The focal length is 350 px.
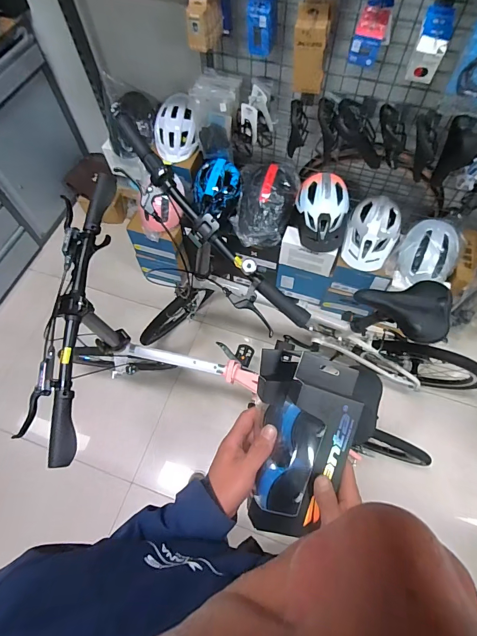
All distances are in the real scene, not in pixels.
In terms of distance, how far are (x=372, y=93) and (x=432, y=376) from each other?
3.428 feet

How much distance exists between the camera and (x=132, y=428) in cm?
152.5

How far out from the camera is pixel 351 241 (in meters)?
1.44

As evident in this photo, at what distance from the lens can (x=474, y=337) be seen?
1.78 meters

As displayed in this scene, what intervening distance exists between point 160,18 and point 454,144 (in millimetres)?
1171

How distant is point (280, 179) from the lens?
143.2cm

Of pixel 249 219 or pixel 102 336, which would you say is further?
pixel 249 219

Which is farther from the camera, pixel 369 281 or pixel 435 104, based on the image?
pixel 369 281

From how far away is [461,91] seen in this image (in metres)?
1.01

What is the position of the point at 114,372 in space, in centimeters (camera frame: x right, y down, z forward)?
(-50.1, 21.8, 142.1)

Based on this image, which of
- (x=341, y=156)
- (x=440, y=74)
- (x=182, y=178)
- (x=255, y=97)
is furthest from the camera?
(x=182, y=178)

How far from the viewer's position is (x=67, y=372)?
25.94 inches

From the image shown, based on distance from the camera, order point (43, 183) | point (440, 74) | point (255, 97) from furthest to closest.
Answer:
point (43, 183)
point (255, 97)
point (440, 74)

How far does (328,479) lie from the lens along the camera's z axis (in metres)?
0.45

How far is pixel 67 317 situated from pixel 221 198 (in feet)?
3.27

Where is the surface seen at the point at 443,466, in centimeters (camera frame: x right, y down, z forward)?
(83.5, 60.6, 143.5)

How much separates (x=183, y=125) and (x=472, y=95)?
103.7cm

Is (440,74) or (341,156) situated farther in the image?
(341,156)

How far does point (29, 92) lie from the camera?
5.099 ft

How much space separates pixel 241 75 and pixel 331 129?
15.42 inches

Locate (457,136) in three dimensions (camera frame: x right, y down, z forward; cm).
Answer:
(68.1, -56.6, 109.6)

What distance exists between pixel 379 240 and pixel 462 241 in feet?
1.11

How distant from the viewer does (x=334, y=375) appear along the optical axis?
492mm
